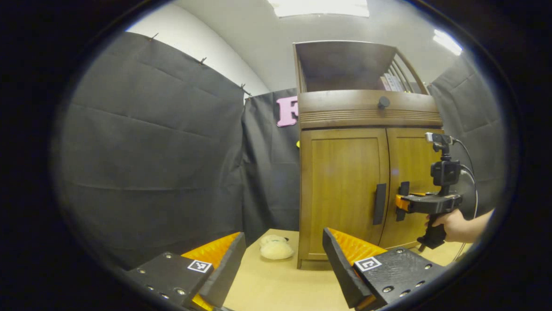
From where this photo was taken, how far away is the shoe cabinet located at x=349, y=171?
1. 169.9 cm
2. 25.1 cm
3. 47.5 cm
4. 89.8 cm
3. 47.5 cm
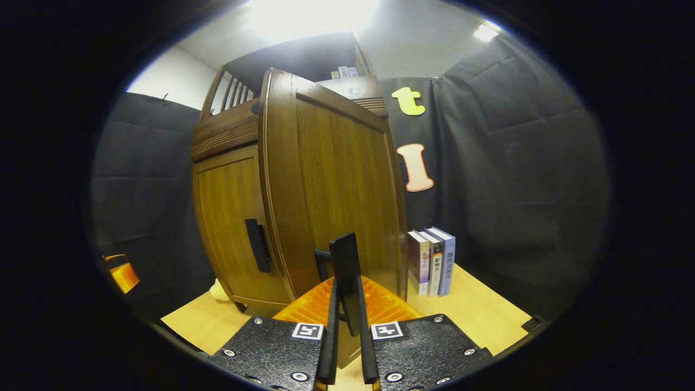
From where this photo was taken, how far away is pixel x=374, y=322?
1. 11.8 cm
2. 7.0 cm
2. 7.0 cm
